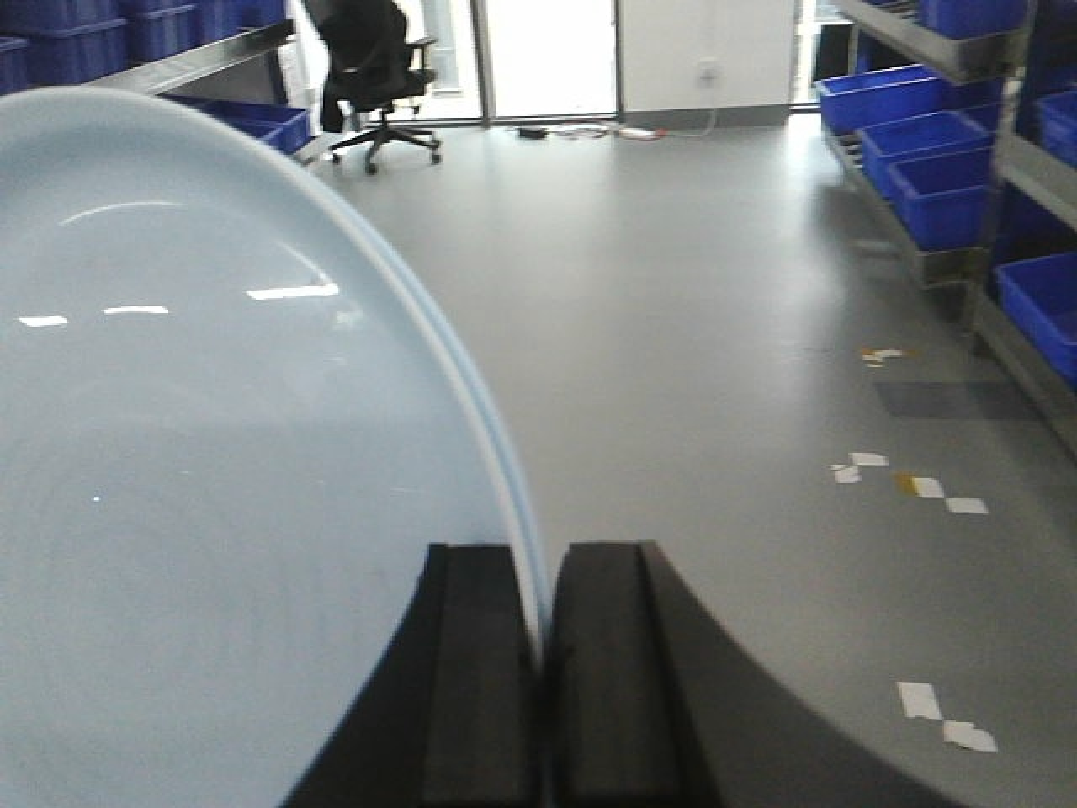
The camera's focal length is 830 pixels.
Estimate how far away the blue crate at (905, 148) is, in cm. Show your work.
Real size ≈ 37.9 cm
Endpoints: (863, 170), (966, 117)
Size in the image = sqrt((966 - 863)^2 + (170 - 117)^2) = 116 px
Distance from the camera = focal length * real size / size in the image = 830 * 37.9 / 116 = 271.2 cm
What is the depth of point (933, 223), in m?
2.248
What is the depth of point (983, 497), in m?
1.672
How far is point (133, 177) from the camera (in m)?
0.165
